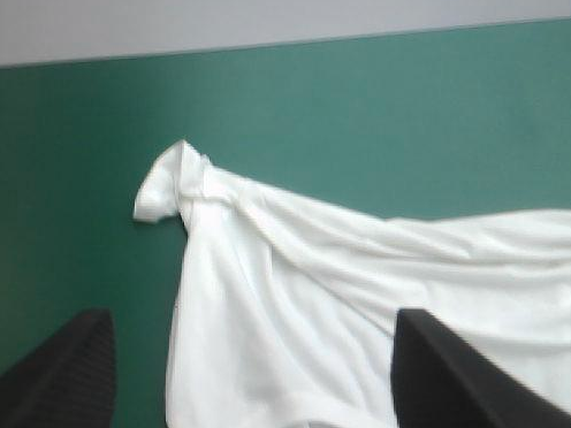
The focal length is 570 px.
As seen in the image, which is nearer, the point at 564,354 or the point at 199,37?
the point at 564,354

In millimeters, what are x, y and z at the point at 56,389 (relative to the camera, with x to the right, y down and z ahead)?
(-35, 27, 87)

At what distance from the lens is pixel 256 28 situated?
736 mm

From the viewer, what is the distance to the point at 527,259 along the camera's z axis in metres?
0.555

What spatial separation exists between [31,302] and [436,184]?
414mm

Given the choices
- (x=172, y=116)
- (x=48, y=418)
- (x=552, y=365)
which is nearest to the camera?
(x=48, y=418)

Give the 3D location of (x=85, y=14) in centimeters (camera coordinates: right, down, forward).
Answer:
(-26.0, -26.1, 72.6)

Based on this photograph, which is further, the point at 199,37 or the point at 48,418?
the point at 199,37

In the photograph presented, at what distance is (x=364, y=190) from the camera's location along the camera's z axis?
59.8cm

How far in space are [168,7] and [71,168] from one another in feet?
0.908

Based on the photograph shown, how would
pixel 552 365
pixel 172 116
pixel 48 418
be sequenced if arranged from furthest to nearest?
pixel 172 116, pixel 552 365, pixel 48 418

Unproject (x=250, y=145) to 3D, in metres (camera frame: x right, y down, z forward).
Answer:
(-0.039, -0.076, 0.626)

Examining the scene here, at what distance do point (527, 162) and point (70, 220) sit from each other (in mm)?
481

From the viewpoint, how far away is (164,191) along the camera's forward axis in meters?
0.570

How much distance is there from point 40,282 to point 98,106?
0.228 m

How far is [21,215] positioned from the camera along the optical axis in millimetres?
557

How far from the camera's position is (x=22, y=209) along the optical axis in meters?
0.561

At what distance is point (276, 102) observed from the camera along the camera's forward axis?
2.176 feet

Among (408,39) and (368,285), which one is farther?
(408,39)

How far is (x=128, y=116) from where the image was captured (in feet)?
2.101

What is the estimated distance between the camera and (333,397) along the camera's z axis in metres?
0.470

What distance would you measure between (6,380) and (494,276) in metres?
0.512

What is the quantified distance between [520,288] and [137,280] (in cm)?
35.2
